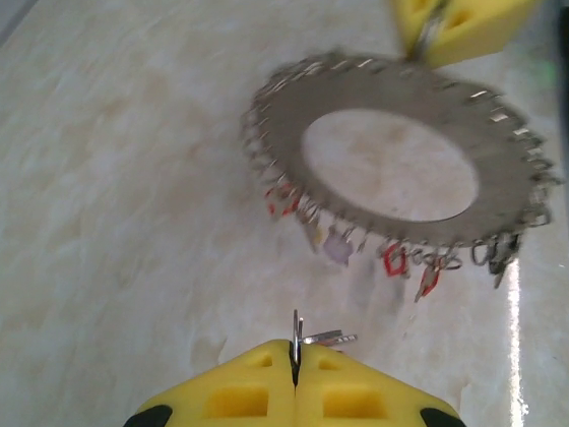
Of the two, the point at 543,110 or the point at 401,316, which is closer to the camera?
the point at 401,316

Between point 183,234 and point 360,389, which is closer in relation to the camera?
point 360,389

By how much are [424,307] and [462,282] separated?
39 mm

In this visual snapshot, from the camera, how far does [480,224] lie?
178 mm

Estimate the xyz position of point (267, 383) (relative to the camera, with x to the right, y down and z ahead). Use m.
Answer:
(-0.003, 0.031, 0.072)

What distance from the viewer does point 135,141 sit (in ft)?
1.455

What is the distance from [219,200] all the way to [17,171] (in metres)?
0.242

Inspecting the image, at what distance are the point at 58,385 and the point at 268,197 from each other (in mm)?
238

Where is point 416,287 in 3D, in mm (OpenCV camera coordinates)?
(108, 60, 323)

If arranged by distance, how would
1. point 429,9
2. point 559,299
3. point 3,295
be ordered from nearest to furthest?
point 429,9, point 559,299, point 3,295

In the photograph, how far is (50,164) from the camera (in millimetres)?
444

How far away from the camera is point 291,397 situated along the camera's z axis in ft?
0.219

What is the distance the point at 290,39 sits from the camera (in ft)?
1.617

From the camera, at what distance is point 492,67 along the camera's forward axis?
0.427 metres

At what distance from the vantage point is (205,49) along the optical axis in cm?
50.5

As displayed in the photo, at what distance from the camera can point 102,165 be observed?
1.422ft

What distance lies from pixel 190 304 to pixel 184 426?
295 mm
